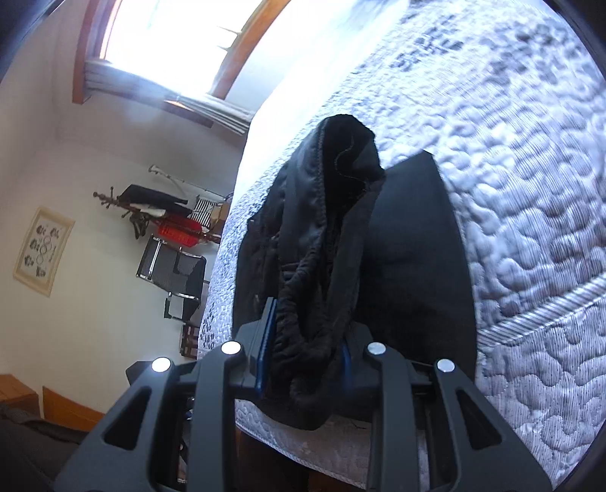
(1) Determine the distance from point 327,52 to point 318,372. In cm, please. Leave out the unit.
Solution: 112.4
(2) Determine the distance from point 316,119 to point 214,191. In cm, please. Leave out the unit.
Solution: 248.6
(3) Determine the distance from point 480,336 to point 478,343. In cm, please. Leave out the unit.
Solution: 0.6
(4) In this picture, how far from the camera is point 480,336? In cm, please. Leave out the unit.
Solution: 12.9
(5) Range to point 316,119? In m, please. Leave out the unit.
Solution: 0.582
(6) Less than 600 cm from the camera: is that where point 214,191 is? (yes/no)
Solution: Yes
